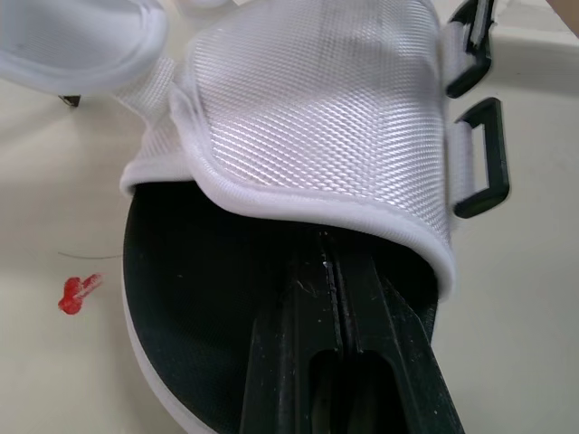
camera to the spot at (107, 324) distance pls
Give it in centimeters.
10.3 centimeters
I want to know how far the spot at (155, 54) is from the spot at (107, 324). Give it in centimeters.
8.2 centimeters
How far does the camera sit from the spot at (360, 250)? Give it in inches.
3.0 inches
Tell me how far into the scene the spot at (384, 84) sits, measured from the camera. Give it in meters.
0.091 meters
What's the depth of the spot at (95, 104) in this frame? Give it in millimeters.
172 millimeters
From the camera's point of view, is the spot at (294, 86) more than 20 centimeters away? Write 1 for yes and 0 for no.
0
